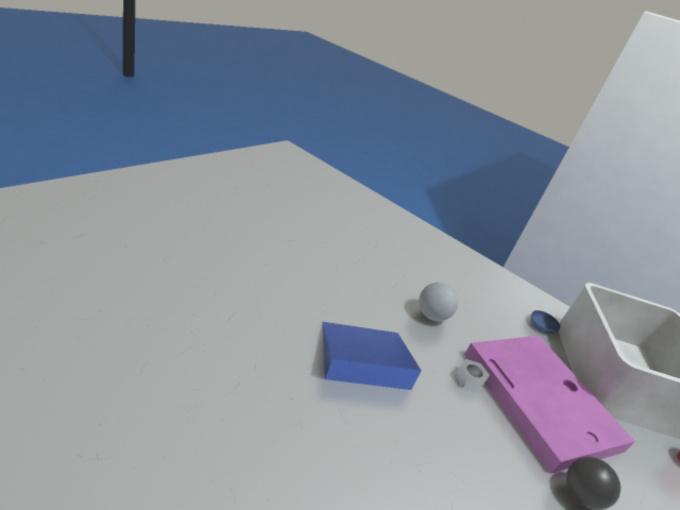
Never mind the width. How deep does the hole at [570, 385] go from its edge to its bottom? About 12 millimetres.
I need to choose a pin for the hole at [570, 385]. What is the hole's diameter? About 22 millimetres.
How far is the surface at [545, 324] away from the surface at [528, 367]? About 177 millimetres.
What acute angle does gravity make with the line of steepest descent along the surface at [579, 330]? About 0 deg.
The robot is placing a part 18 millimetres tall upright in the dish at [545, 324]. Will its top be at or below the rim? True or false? False.
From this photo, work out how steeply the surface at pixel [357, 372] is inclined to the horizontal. About 90 deg.
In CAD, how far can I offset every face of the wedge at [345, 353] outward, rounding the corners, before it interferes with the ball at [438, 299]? About 61 millimetres.
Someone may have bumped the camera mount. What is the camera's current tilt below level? About 32 deg.
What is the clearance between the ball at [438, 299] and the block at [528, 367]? About 56 millimetres.
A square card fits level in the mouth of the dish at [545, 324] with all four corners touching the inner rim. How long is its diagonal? About 51 millimetres.
